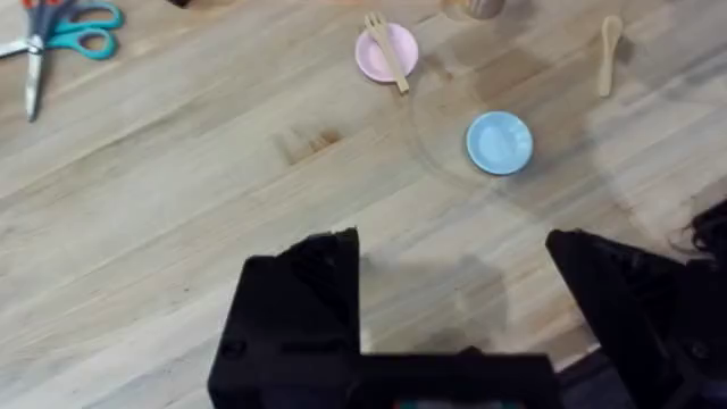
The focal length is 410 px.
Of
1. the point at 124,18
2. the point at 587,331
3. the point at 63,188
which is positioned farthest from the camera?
the point at 124,18

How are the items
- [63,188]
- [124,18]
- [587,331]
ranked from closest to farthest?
[587,331], [63,188], [124,18]

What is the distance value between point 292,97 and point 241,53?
91mm

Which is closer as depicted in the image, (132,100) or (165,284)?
(165,284)

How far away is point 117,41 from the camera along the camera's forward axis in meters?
0.542

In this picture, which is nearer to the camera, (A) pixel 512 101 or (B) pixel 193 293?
(B) pixel 193 293

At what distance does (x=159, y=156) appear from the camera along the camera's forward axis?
0.517 meters

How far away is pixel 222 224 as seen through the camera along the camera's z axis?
502 millimetres

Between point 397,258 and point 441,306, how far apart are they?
2.95 inches

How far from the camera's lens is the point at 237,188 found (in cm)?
50.9

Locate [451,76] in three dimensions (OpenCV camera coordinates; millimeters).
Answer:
(116, -168, 528)

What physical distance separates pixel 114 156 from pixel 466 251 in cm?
45.1

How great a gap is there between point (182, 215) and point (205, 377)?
192mm

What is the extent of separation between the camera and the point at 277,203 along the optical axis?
1.656 ft

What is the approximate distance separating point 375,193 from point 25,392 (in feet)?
1.517

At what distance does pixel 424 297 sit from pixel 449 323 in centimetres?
4.1

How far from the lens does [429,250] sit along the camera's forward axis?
492 millimetres

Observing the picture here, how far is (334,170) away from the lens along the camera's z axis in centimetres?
51.0

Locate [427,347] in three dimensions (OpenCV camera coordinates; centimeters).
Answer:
(7.7, 15.8, 47.4)

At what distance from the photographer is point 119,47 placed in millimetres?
541

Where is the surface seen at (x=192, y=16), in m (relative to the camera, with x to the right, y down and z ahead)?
(-0.221, -0.254, 0.546)

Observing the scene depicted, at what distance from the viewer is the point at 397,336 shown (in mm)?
476

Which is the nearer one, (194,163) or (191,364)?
(191,364)
